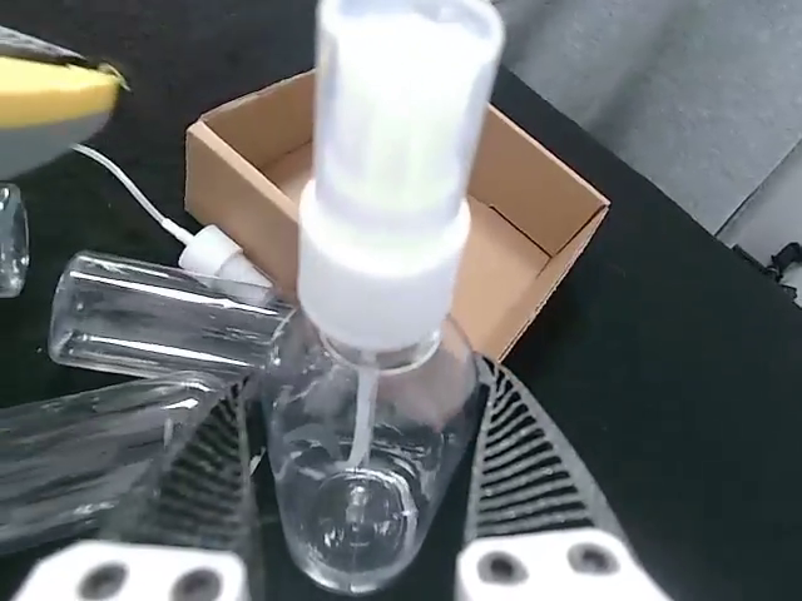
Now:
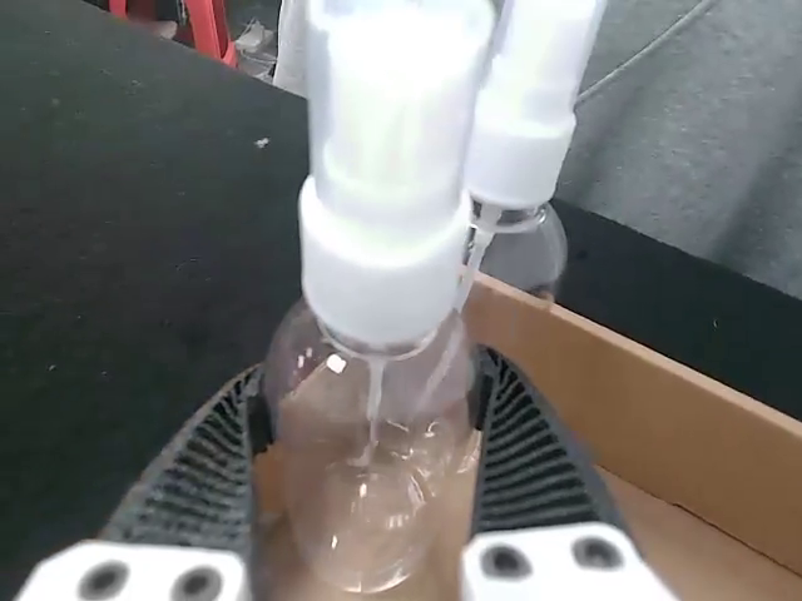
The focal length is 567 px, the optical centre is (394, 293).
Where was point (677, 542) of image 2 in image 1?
[487, 217]
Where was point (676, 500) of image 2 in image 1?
[493, 204]
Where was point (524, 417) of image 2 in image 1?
on the gripper
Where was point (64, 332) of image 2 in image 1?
[137, 39]
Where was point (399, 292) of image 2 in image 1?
moved
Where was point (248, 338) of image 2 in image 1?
[259, 73]
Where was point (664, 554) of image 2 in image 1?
[479, 220]
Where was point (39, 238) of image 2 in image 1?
out of view
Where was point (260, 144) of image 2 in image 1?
out of view
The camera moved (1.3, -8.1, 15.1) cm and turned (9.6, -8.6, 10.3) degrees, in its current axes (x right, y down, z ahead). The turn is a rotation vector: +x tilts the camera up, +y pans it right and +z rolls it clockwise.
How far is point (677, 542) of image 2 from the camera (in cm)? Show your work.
Match in image 1: (487, 217)
Lens distortion: small
With the camera's turn undone = (487, 217) rotated by (-9.6, 8.6, -10.3) degrees = (568, 288)
Shift in y = 288 - 542 = -254 px
Pixels from centre = 288 - 293 = -5 px
Depth = (focal length × move down - pixels from centre × move ahead) / shift = (567 × (-8.1) - (-5) × 15.1) / (-254) = (-4592.7 - (-75.5)) / (-254) = -4517.2 / (-254) = 17.8 cm
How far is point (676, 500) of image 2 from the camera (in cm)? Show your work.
Match in image 1: (493, 204)
Lens distortion: small
With the camera's turn undone = (493, 204) rotated by (-9.6, 8.6, -10.3) degrees = (572, 274)
Shift in y = 274 - 500 = -226 px
Pixels from centre = 274 - 293 = -19 px
Depth = (focal length × move down - pixels from centre × move ahead) / shift = (567 × (-8.1) - (-19) × 15.1) / (-226) = (-4592.7 - (-286.9)) / (-226) = -4305.8 / (-226) = 19.1 cm
